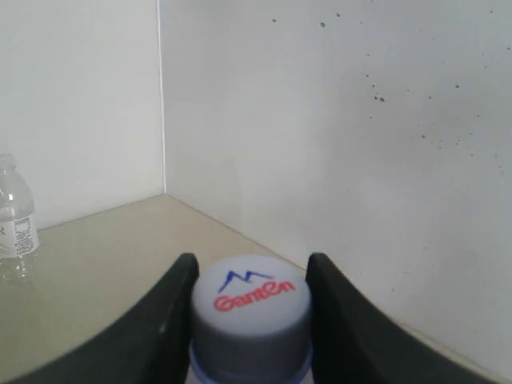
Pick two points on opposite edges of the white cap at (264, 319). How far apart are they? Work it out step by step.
True span ≈ 2.9 cm
Edges: (193, 319), (310, 319)
Span in pixels = 310 − 193 = 117 px
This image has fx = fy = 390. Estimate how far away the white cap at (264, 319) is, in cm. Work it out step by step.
Distance = focal length × true span / span in pixels = 390 × 2.9 / 117 = 9.7 cm
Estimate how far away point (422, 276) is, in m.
0.551
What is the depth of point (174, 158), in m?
0.928
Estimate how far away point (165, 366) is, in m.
0.078
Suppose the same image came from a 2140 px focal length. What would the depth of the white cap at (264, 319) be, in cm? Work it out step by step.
Distance = focal length × true span / span in pixels = 2140 × 2.9 / 117 = 53.0 cm
